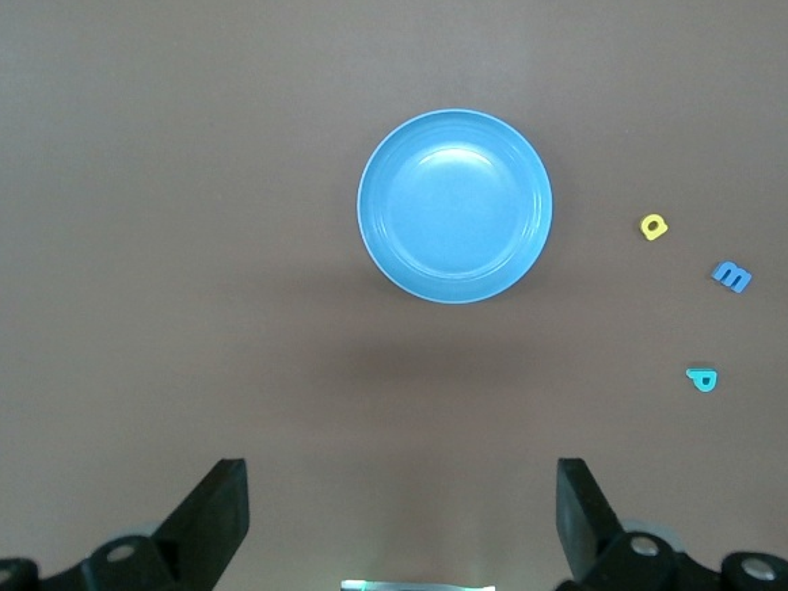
The blue plate located at (x=455, y=198) — depth (inches)?

21.7

Is the gripper lined up with the blue plate located at (x=455, y=198) to within 2 inches? Return a boolean.

False

